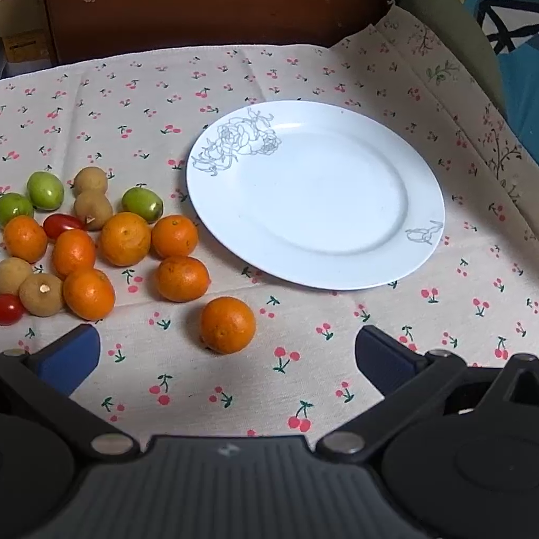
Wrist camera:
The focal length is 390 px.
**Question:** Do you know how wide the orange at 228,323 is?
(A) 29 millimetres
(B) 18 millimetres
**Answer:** A

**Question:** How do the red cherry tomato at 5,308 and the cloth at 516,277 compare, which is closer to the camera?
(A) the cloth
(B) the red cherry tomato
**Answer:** B

